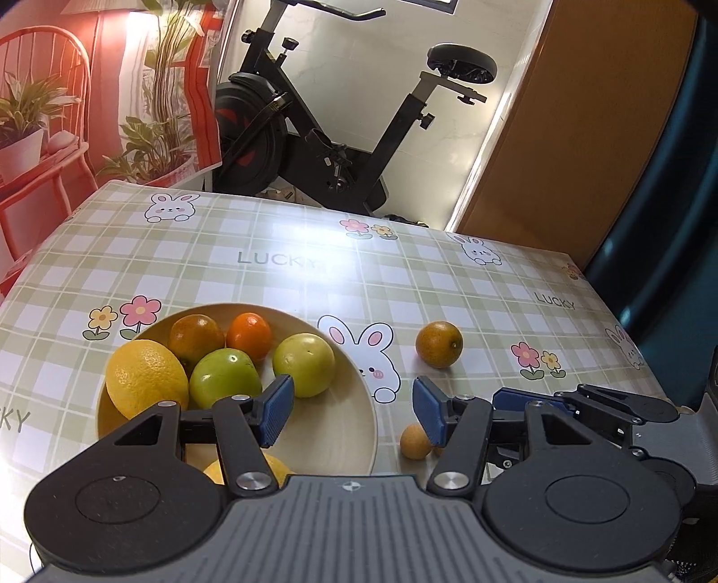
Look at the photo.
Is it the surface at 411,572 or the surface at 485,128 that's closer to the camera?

the surface at 411,572

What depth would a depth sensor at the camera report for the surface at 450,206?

approximately 124.6 cm

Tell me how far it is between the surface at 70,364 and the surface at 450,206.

approximately 129.1 cm

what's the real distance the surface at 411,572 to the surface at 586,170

approximately 73.1 cm

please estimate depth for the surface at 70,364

approximately 20.1 cm

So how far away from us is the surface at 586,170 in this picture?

approximately 51.3 cm

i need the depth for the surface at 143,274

approximately 29.4 cm

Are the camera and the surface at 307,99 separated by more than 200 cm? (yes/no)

no

